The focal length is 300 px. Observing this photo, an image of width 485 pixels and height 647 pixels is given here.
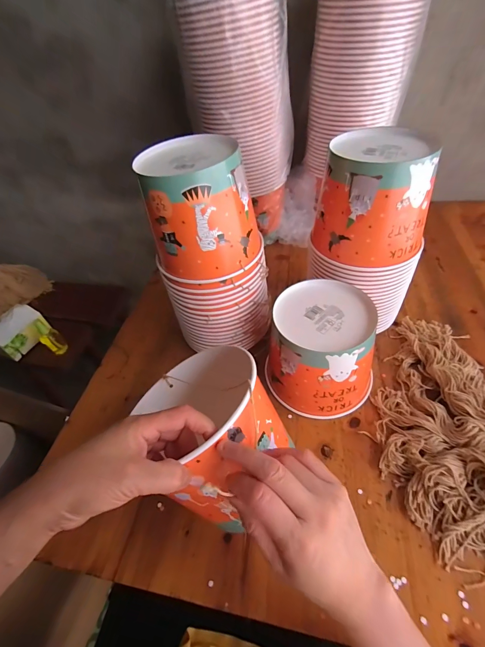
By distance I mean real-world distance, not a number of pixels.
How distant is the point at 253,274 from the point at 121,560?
392mm

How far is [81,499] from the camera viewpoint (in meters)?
0.203

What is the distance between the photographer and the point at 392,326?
52.6 cm

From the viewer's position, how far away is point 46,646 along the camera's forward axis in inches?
20.07

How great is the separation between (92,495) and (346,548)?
187mm

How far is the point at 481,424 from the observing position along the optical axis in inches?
14.70

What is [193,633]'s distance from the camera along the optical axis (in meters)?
0.398

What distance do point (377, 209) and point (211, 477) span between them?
0.352 m

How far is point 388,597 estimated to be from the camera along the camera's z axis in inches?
9.20

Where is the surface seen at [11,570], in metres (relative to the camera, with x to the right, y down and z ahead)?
(-0.163, 0.174, 0.215)

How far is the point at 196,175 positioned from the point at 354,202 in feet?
0.641

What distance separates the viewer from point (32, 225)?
1.076 metres

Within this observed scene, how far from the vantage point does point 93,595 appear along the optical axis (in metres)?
0.602

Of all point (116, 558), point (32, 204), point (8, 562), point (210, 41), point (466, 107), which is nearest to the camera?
point (8, 562)

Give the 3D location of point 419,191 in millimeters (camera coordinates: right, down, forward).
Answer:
(212, -157, 364)

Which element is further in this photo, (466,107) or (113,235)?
(113,235)

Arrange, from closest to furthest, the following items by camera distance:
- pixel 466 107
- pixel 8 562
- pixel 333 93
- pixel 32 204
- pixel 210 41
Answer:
pixel 8 562 < pixel 210 41 < pixel 333 93 < pixel 466 107 < pixel 32 204

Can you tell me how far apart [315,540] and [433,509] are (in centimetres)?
22.3

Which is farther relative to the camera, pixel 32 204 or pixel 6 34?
pixel 32 204

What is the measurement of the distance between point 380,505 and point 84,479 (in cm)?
33.0

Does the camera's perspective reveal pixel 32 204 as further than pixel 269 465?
Yes

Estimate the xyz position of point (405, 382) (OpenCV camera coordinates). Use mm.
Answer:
(241, 87, 451)

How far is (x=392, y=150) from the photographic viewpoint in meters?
0.382
